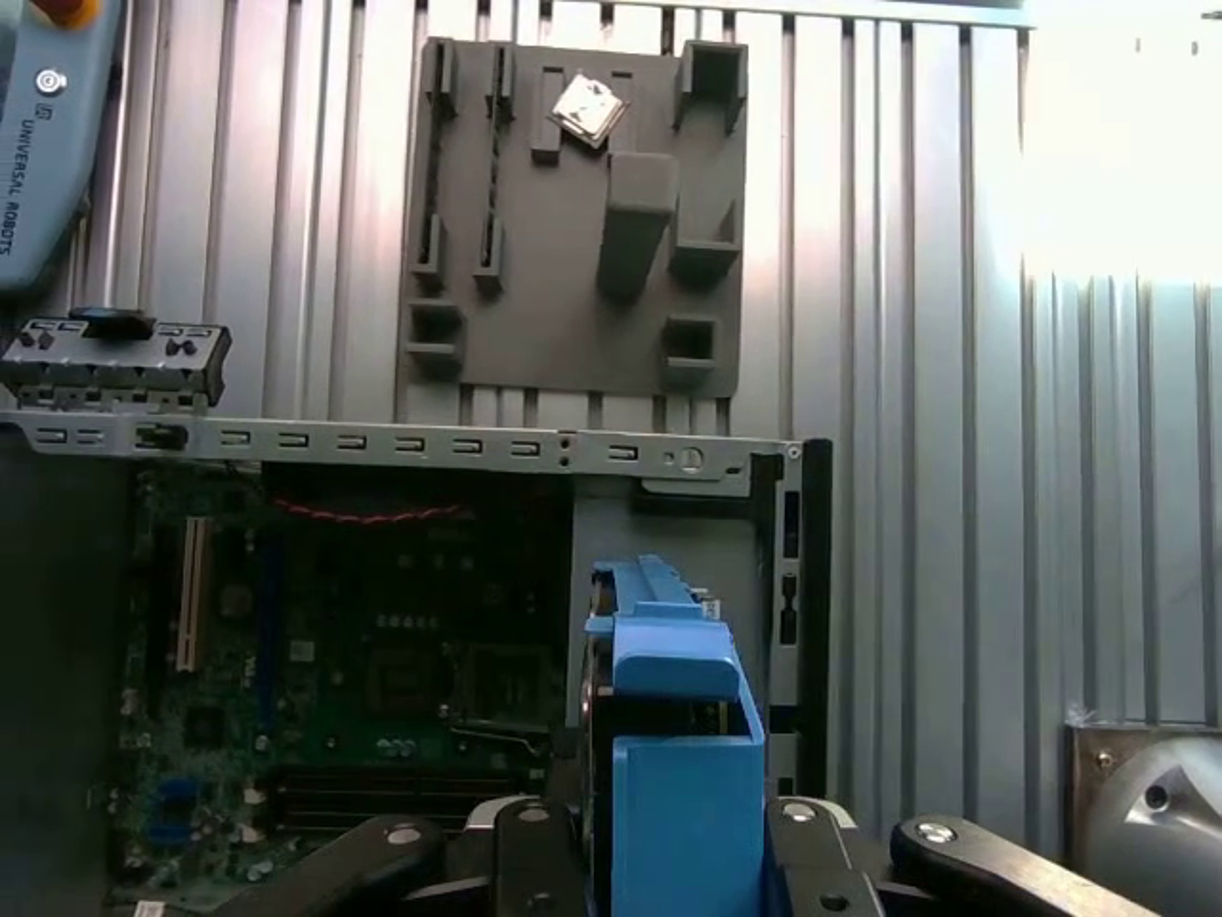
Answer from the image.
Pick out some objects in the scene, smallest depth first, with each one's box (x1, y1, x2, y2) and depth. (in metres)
green motherboard: [109, 466, 571, 913], 0.430 m
silver metal block: [1067, 726, 1222, 915], 0.435 m
silver cpu chip: [550, 75, 626, 147], 0.461 m

